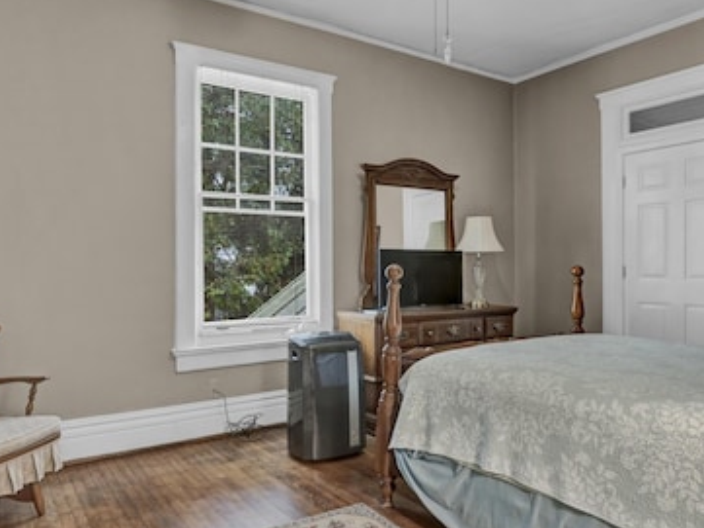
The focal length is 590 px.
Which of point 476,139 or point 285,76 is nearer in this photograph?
point 285,76

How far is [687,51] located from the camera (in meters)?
4.34

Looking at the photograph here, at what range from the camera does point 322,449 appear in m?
3.40

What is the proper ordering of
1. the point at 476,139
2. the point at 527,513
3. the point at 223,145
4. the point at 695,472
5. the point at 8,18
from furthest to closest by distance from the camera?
1. the point at 476,139
2. the point at 223,145
3. the point at 8,18
4. the point at 527,513
5. the point at 695,472

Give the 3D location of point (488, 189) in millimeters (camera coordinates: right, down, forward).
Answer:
(1257, -679, 5418)

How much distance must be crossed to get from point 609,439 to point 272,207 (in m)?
2.95

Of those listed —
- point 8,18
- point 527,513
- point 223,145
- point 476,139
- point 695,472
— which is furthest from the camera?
point 476,139

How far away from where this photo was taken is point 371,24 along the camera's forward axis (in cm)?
442

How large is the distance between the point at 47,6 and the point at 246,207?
163 cm

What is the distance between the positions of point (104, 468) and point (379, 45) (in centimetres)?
364

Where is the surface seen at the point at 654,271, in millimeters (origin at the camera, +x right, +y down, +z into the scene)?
(2340, 63, 4536)

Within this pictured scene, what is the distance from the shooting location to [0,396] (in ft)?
10.5

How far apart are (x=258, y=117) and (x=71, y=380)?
6.93 feet

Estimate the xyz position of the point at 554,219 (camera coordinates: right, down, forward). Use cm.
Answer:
(182, -40, 527)

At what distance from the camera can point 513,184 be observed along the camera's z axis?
5.62m

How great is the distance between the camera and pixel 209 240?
3.95 metres

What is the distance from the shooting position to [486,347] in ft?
8.77

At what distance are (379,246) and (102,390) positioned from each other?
7.32ft

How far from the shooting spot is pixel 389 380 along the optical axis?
2.75 meters

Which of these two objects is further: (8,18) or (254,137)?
(254,137)

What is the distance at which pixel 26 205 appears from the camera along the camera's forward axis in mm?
3289

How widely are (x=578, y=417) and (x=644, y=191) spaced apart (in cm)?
332

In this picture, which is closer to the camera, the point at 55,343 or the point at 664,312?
the point at 55,343
